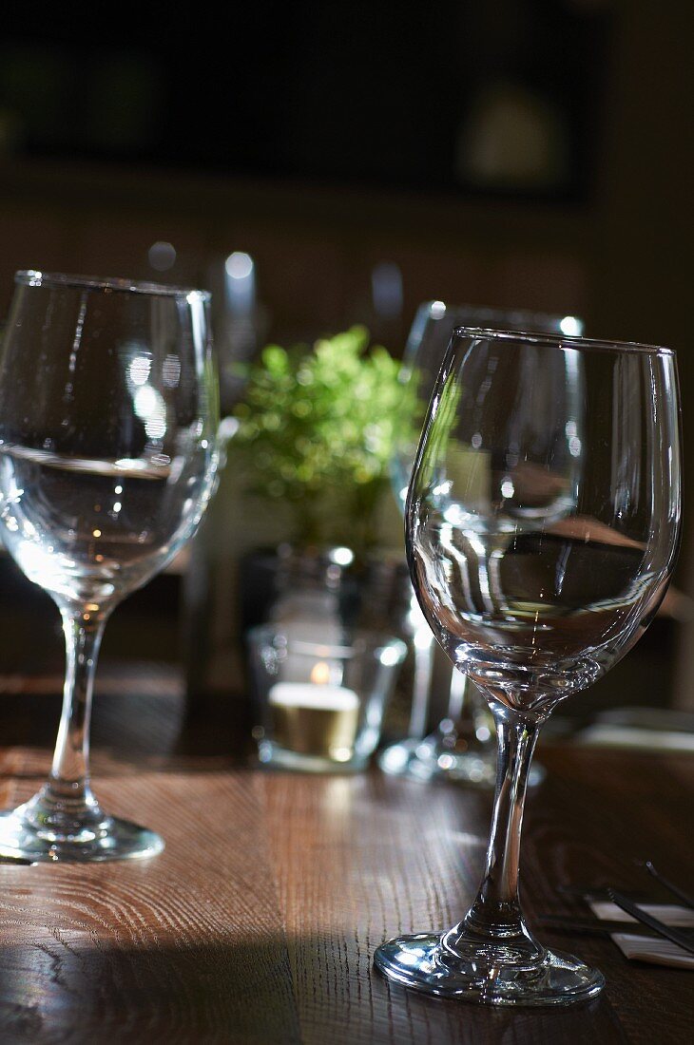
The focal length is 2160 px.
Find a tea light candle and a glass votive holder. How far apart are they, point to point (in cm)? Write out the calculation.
Tea light candle: pixel (315, 719), depth ≈ 91.4 cm
Glass votive holder: pixel (321, 698), depth ≈ 92.4 cm
Offset across the image ≈ 0.8 cm
Depth offset = 92.4 - 91.4 = 1.0 cm
Straight-line distance = sqrt(offset across the image^2 + depth offset^2) = sqrt(0.8^2 + 1.0^2) = 1.3 cm
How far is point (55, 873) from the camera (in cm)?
72.0
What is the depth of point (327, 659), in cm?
94.2
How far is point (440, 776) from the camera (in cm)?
91.2
